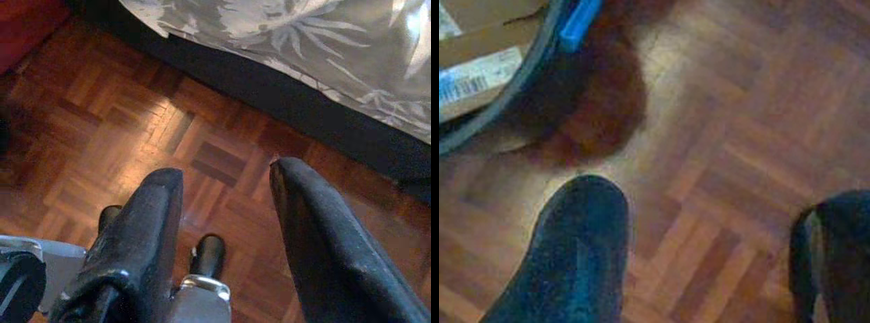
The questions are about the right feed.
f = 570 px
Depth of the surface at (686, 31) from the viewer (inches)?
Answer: around 25.4 in
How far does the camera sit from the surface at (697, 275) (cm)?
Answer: around 63.6 cm
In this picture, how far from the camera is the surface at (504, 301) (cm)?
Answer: around 6.7 cm
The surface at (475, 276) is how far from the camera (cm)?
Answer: around 64.9 cm
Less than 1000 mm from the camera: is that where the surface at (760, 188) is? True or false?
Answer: true
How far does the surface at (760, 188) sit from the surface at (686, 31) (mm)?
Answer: around 197 mm
